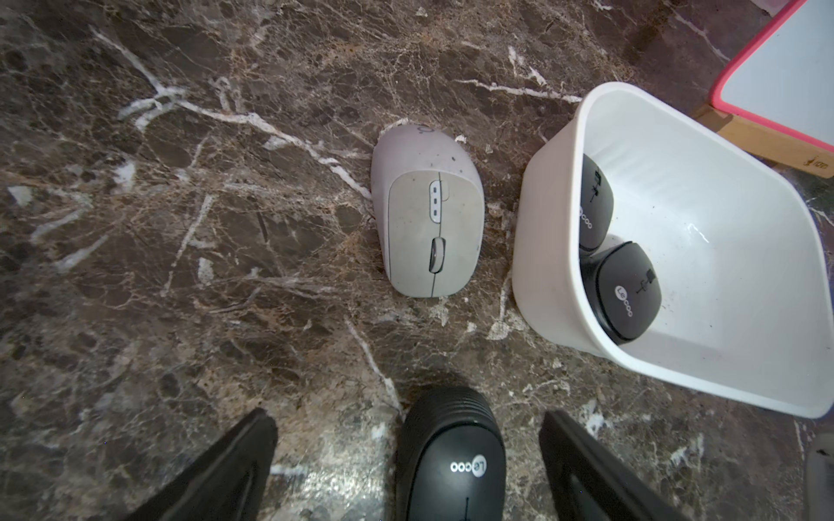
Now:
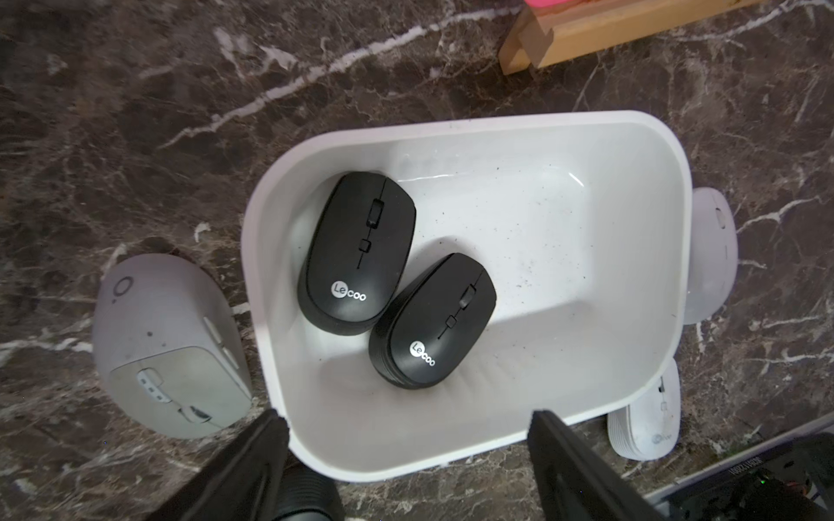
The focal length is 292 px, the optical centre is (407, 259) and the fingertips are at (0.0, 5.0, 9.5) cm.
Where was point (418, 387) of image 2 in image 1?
[617, 336]
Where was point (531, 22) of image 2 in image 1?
[710, 111]
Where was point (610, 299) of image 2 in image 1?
[738, 353]
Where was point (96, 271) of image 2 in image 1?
[380, 125]
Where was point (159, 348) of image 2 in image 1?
[457, 171]
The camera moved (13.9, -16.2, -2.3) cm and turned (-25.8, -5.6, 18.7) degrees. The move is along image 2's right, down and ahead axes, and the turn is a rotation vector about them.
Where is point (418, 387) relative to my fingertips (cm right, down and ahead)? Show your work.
In image 1: (617, 336)
Lens distortion: small
Corrected for the turn = (617, 336) rotated by (25.8, 5.6, -18.7) degrees = (666, 119)
Parallax in y = 119 − 387 = -268 px
Pixels from centre = 119 − 259 = -140 px
Depth = (focal length × move down − pixels from centre × move ahead) ÷ parallax = (292 × (-16.2) − (-140) × (-2.3)) ÷ (-268) = (-4730.4 − 322) ÷ (-268) = -5052.4 ÷ (-268) = 18.9 cm
Right of the camera ≈ 0.7 cm
Down from the camera ≈ 7.8 cm
From the fingertips = (right, down, depth) − fingertips = (0.7, 7.8, 18.9) − (0.0, 5.0, 9.5) = (0.7, 2.8, 9.4) cm
Would closing now pinch that exact spot? no
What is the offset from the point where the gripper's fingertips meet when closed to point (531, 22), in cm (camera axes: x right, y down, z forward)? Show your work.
In image 1: (710, 111)
Lens distortion: small
Corrected for the turn = (710, 111) rotated by (25.8, 5.6, -18.7) degrees = (876, -402)
Parallax in y = -402 − 22 = -424 px
Pixels from centre = -402 − 259 = -661 px
Depth = (focal length × move down − pixels from centre × move ahead) ÷ parallax = (292 × (-16.2) − (-661) × (-2.3)) ÷ (-424) = (-4730.4 − 1520.3) ÷ (-424) = -6250.7 ÷ (-424) = 14.7 cm
Right of the camera ≈ 6.3 cm
Down from the camera ≈ -11.2 cm
From the fingertips = (right, down, depth) − fingertips = (6.3, -11.2, 14.7) − (0.0, 5.0, 9.5) = (6.3, -16.2, 5.2) cm
Would closing now pinch that exact spot? no
